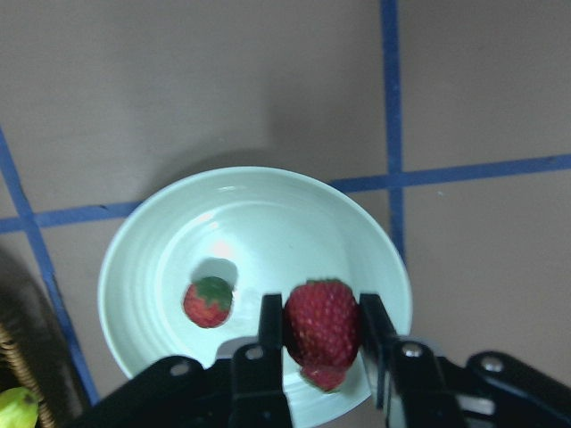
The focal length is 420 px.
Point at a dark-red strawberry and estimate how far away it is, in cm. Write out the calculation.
Position in the image: (207, 302)
Edge pixels: (201, 327), (213, 276)
Span in the image = √((213 - 201)² + (327 - 276)²) = 52 px
True span ≈ 3.2 cm
Depth = focal length · true span / span in the image = 420 · 3.2 / 52 = 25.8 cm
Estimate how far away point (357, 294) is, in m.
0.28
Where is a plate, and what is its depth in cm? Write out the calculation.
Position in the image: (266, 229)
Edge pixels: (99, 287), (388, 238)
Span in the image = √((388 - 99)² + (287 - 238)²) = 293 px
True span ≈ 18.0 cm
Depth = focal length · true span / span in the image = 420 · 18.0 / 293 = 25.8 cm
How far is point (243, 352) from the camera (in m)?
0.11
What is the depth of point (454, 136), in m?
0.26
